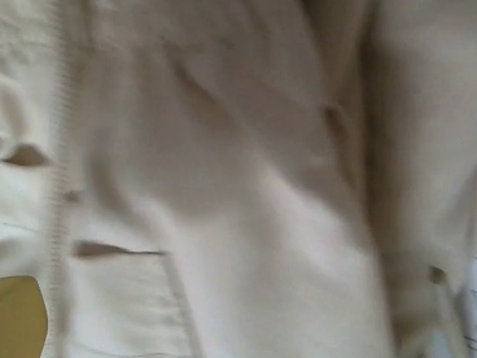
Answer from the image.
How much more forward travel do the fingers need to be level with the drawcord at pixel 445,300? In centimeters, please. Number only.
2.9
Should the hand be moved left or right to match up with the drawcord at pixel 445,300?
right
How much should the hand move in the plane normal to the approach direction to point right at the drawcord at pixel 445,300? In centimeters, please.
right by 4.8, down by 3.1
